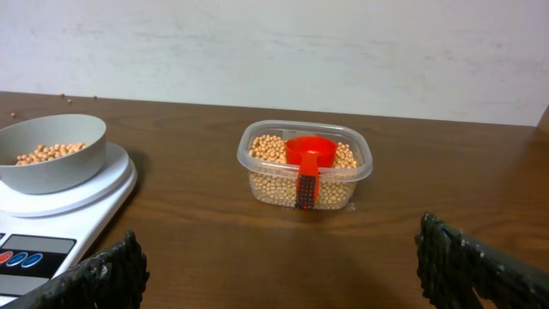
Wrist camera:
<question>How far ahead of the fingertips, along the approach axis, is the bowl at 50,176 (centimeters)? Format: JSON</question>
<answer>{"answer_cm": 17.0}</answer>
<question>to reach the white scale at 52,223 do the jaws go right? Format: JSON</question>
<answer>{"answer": false}</answer>
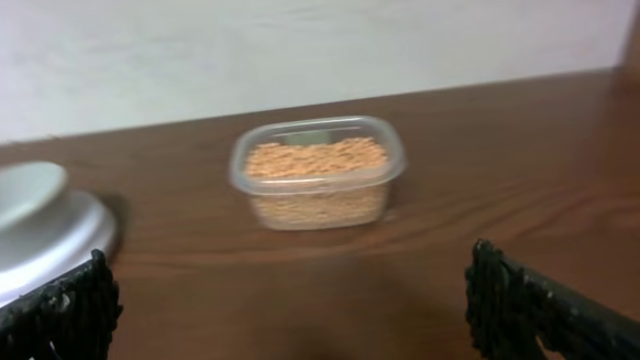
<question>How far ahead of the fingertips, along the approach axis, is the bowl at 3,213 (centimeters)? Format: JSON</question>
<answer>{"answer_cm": 23.4}</answer>
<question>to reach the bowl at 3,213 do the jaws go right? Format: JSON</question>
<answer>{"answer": false}</answer>
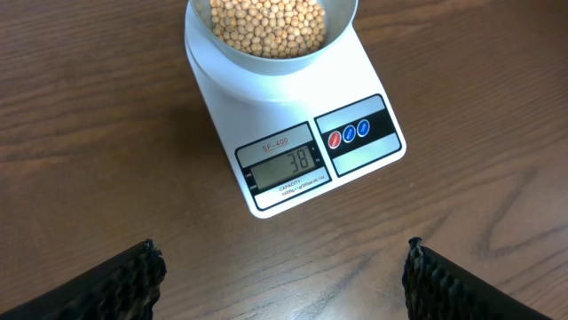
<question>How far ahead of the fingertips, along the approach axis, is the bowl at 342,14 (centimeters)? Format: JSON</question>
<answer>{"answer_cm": 17.2}</answer>
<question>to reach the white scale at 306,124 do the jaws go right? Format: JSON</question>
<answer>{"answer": true}</answer>
